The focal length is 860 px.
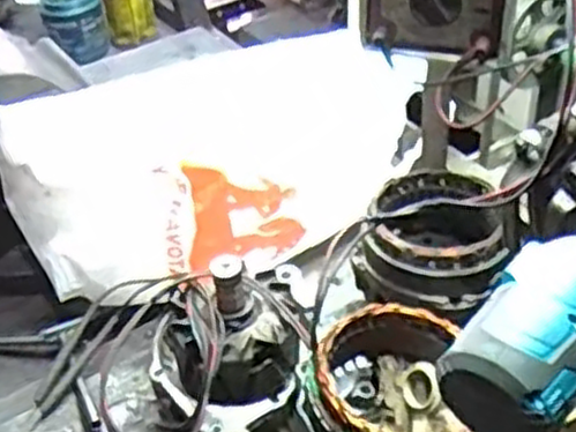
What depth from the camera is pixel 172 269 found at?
788 mm

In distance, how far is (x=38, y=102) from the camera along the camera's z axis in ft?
2.43

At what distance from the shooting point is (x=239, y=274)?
0.67 meters

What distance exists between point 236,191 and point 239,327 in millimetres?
132

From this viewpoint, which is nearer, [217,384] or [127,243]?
[217,384]

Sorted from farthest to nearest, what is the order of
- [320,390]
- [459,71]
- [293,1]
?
[293,1], [459,71], [320,390]

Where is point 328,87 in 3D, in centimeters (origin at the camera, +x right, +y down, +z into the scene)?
(3.9, -12.8, 84.9)

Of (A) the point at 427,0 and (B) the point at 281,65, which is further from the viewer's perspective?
(B) the point at 281,65

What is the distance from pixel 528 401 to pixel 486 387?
0.02 meters

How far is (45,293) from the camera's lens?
87.4 centimetres

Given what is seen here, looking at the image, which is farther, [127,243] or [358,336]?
[127,243]

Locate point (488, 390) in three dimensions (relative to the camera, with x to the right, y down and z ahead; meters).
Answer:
(0.090, 0.079, 0.407)

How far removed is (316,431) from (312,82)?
362 mm

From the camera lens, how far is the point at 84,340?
0.80m

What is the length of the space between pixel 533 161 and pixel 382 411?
0.23 meters

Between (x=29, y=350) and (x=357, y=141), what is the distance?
1.244ft

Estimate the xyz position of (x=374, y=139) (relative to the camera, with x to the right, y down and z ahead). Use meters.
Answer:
(0.086, -0.077, 0.866)

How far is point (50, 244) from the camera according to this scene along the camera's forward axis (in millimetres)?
810

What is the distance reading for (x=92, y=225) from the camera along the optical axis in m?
0.79

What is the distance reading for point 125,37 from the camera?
50.55 inches

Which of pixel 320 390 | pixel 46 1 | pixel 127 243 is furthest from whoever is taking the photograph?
pixel 46 1

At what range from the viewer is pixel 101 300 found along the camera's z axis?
0.81 m

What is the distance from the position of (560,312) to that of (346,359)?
29.8cm
